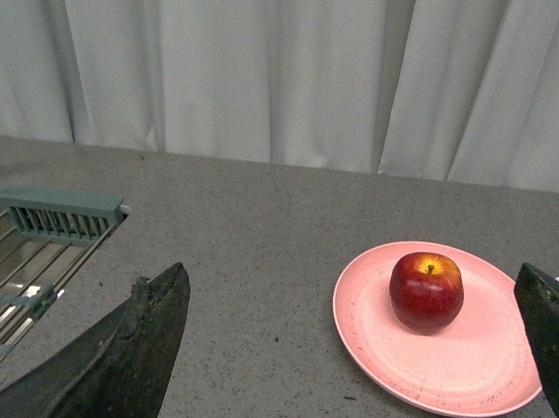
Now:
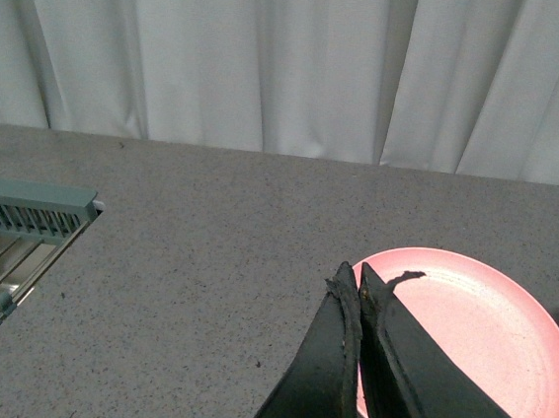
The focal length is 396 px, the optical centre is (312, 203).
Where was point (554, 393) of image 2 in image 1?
[531, 359]
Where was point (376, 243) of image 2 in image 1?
[376, 240]
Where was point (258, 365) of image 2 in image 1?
[276, 340]
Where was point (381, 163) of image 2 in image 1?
[379, 172]
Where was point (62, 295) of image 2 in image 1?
[100, 284]
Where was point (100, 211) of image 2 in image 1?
[126, 215]
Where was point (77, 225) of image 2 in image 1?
[104, 228]
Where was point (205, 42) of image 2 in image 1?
[221, 64]
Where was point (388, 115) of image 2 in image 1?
[385, 128]
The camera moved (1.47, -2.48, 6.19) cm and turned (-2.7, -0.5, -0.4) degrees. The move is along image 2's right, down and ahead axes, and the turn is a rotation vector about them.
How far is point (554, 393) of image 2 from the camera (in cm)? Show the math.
Same point in image 1: (531, 359)
Lens distortion: small
Without the rotation = (531, 359) rotated by (2.7, 0.5, 0.4) degrees = (531, 340)
Shift in y = 340 - 393 = -53 px
Pixels from centre = 340 - 203 = 137 px
Depth = (focal length * move down - pixels from centre * move ahead) / shift = (396 * (-2.48) - 137 * 6.19) / (-53) = (-982.08 - 848.03) / (-53) = -1830.11 / (-53) = 34.5 cm
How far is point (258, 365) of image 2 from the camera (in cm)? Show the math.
Same point in image 1: (276, 340)
Lens distortion: small
Without the rotation = (276, 340) rotated by (2.7, 0.5, 0.4) degrees = (279, 319)
Shift in y = 319 - 365 = -46 px
Pixels from centre = 319 - 203 = 116 px
Depth = (focal length * move down - pixels from centre * move ahead) / shift = (396 * (-2.48) - 116 * 6.19) / (-46) = (-982.08 - 718.04) / (-46) = -1700.12 / (-46) = 37.0 cm
